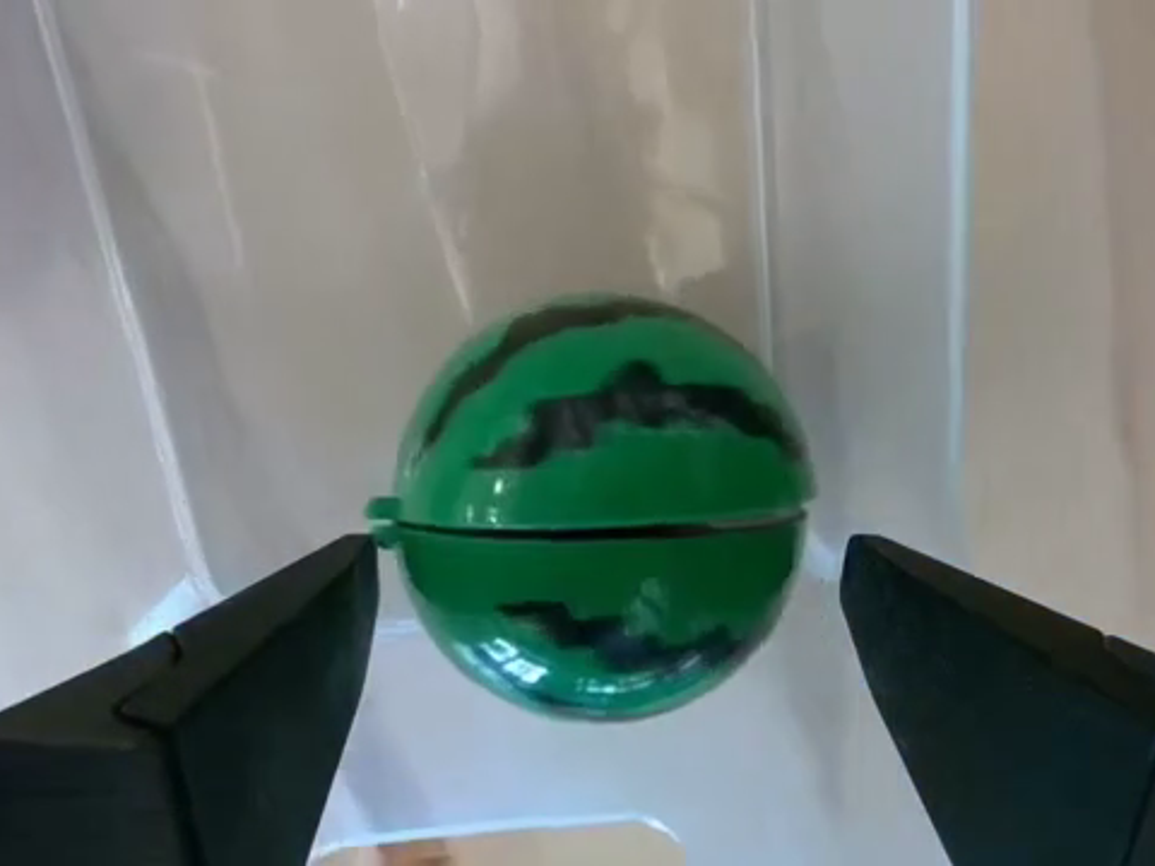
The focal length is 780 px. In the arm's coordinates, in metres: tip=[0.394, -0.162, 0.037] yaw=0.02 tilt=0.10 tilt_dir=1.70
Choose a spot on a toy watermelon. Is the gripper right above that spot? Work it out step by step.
Toy watermelon: at (590, 515)
Going straight down, the gripper lands at: (629, 576)
Gap right in the image ≈ -0.006 m
Gap up in the image ≈ 0.013 m
Image right, in the arm's axes = (cos(yaw), sin(yaw)) = (cos(0.02), sin(0.02)) = (1.000, 0.020)
Image up, in the arm's axes = (-sin(yaw), cos(yaw)) = (-0.020, 1.000)
Move = gap right × image right + gap up × image up = -0.006 × (1.000, 0.020) + 0.013 × (-0.020, 1.000) = (-0.006, 0.013) m
Goal = tip + move = (0.394, -0.162) + (-0.006, 0.013) = (0.388, -0.149) m
Distance to move = √((-0.006)² + 0.013²) = 0.014 m
Lined up (within 0.02 m)? 0.014 < 0.02, so yes
